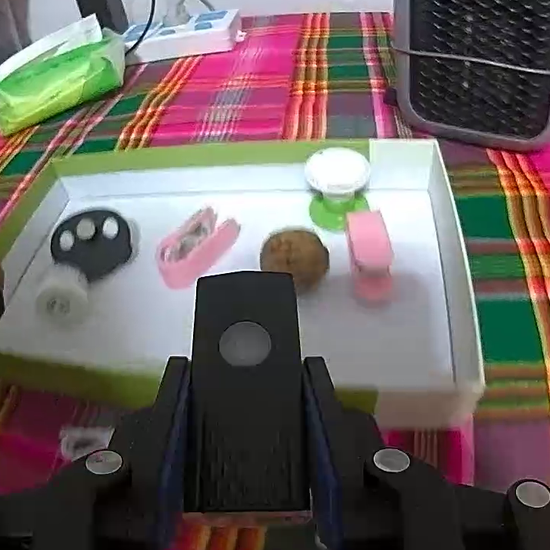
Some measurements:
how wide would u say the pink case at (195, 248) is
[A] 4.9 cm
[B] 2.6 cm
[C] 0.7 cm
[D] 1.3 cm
B
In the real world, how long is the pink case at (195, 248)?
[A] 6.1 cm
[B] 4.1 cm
B
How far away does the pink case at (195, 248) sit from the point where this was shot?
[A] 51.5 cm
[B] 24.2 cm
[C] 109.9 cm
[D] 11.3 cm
B
